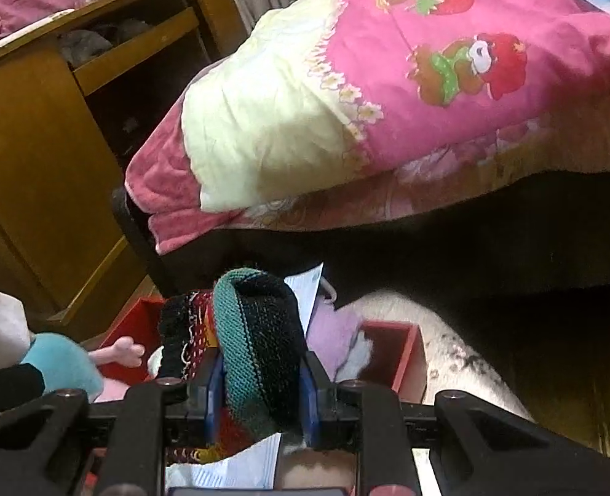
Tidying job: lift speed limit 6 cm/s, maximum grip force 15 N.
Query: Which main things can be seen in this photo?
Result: bed, bedding, knitted cloth, red box, soft toys, wooden furniture
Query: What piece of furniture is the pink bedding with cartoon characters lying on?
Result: bed
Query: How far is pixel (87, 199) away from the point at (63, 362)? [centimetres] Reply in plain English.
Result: They're about 67.1 centimetres apart.
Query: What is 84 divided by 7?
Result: 12
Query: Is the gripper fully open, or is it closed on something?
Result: closed on something
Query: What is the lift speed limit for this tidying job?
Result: 6 cm/s
